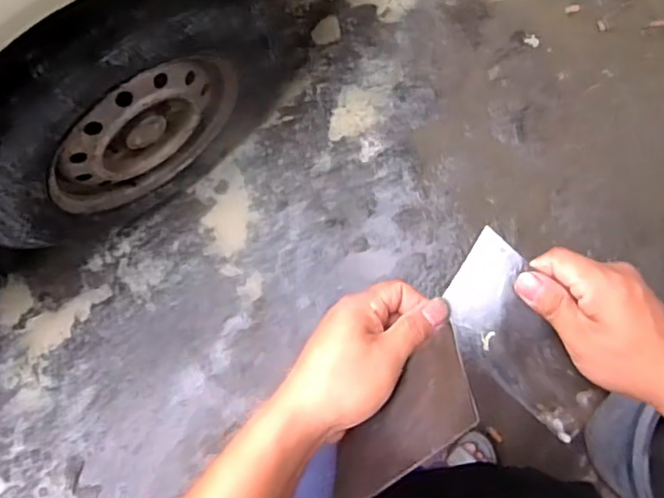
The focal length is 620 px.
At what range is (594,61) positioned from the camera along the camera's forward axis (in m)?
1.402

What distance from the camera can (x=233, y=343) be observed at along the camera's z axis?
4.478ft

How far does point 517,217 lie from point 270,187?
1.832ft

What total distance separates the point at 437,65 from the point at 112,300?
0.913 metres

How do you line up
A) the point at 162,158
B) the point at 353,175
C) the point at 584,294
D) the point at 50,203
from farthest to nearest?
the point at 353,175 → the point at 162,158 → the point at 50,203 → the point at 584,294

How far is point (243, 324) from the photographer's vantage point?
1.365 metres

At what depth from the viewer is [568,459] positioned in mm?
1321

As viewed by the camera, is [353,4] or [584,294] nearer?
[584,294]

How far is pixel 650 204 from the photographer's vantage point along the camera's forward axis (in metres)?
1.341

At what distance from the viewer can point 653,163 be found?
53.21 inches

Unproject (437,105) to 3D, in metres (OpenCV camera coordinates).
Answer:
(0.250, -0.341, 1.401)

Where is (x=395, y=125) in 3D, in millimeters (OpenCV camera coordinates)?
(154, -293, 1408)

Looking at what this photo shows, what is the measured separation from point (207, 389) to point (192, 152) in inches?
19.84

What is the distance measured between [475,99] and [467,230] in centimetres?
31.1

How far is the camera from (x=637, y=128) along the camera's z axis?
135.1 centimetres

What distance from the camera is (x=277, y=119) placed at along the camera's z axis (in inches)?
55.78

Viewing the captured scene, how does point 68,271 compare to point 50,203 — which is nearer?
point 50,203

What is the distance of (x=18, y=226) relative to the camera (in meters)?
1.057

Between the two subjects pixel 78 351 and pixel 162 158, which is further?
pixel 78 351

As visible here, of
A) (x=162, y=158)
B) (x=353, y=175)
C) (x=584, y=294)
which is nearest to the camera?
(x=584, y=294)

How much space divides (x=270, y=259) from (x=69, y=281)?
0.461 m

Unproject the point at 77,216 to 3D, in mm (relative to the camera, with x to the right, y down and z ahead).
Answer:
(-470, -68, 1199)

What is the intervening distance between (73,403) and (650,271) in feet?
4.229
